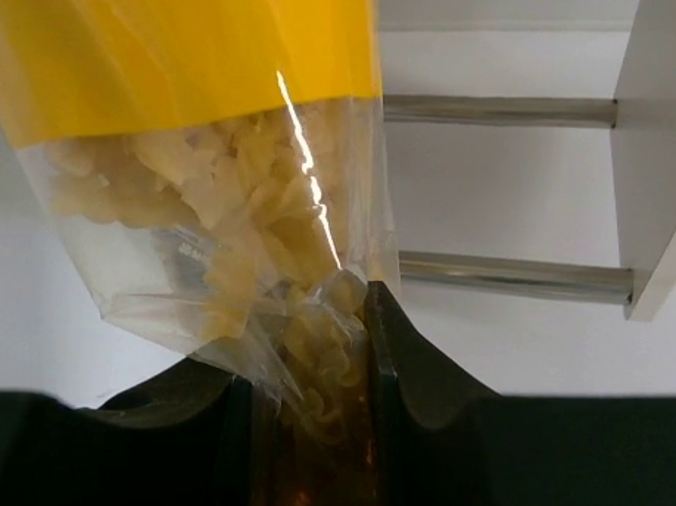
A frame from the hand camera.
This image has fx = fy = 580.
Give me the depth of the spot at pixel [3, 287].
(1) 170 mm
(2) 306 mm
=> (2) 306 mm
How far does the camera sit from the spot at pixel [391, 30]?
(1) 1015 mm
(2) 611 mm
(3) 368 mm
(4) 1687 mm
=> (2) 611 mm
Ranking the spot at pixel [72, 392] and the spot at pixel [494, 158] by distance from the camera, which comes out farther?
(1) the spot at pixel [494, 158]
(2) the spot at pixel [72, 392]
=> (1) the spot at pixel [494, 158]
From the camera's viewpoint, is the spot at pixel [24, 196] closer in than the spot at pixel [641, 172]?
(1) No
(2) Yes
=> (2) Yes
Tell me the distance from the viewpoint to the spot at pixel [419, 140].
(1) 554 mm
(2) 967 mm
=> (1) 554 mm
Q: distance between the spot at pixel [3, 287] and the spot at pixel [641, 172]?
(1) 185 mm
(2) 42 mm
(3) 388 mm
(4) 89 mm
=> (3) 388 mm
